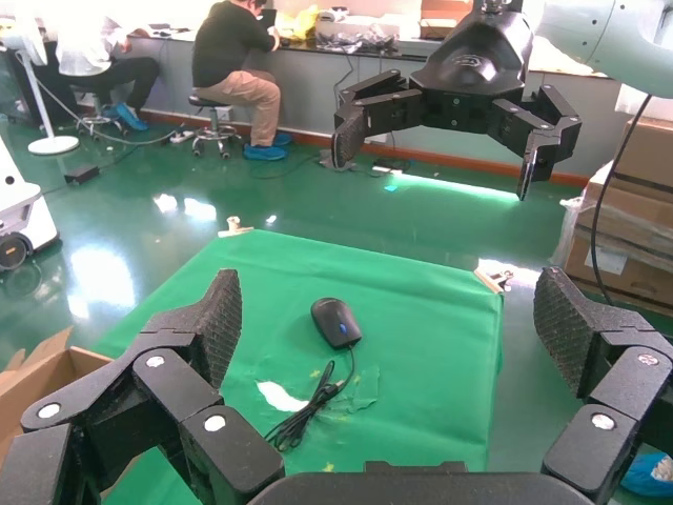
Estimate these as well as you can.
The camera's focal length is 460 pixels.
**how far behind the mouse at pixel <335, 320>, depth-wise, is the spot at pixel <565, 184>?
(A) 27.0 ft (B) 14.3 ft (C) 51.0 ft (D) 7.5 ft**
D

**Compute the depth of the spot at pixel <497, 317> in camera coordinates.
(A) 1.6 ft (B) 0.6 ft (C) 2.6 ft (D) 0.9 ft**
C

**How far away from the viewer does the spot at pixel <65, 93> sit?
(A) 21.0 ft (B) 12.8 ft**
B

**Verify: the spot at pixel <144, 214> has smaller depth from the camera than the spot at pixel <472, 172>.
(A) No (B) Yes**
B

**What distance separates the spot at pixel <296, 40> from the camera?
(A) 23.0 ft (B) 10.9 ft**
B

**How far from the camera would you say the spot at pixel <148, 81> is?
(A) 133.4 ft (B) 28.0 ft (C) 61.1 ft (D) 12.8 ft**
D

